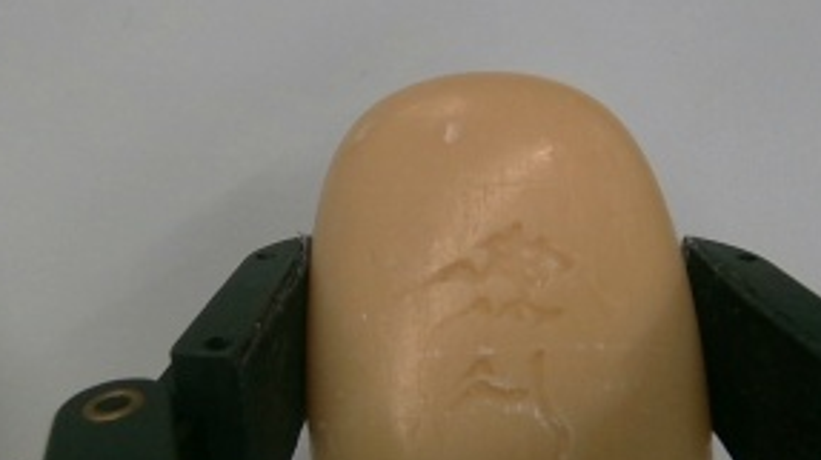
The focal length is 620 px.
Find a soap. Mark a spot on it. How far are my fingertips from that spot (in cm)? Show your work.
Where the fingertips would meet: pixel (485, 287), depth: about 11.4 cm
Soap: pixel (510, 418), depth: about 7.3 cm
Ahead = object depth - fingertip depth = 7.3 - 11.4 = -4.1 cm
Right of the fingertips: about 0.0 cm
Down from the fingertips: about 1.3 cm
Distance = sqrt(ahead^2 + right^2 + down^2) = sqrt((-4.1)^2 + 0.0^2 + 1.3^2) = 4.3 cm
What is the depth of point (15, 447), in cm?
14.6
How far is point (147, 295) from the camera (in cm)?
16.2
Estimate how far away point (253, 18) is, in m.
0.20
